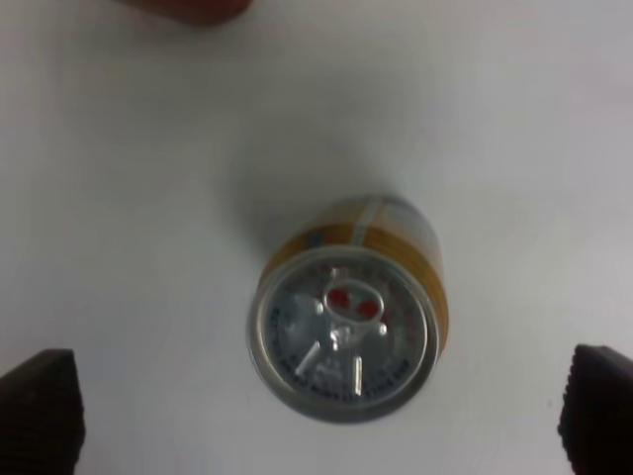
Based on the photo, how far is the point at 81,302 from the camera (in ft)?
0.96

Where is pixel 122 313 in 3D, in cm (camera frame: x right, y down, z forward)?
(-9.3, 3.5, 29.1)

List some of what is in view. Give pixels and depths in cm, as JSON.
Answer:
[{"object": "can", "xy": [345, 313], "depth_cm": 18.6}]

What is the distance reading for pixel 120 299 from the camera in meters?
0.29

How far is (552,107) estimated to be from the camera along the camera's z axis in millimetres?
240

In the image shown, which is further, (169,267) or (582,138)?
(169,267)

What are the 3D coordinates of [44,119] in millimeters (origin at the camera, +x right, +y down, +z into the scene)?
(-126, -57, 281)

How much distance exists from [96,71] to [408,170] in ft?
0.48

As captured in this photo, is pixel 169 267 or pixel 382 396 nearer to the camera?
pixel 382 396

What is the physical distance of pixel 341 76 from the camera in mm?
253

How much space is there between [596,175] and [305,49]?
0.13 m

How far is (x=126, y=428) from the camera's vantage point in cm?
30.2

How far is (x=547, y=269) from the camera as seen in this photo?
0.822 ft

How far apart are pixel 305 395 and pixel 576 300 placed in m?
0.13

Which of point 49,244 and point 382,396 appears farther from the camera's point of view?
point 49,244

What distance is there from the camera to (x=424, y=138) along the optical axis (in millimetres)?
251

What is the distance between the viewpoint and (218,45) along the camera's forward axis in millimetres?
260

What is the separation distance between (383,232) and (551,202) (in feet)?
0.31
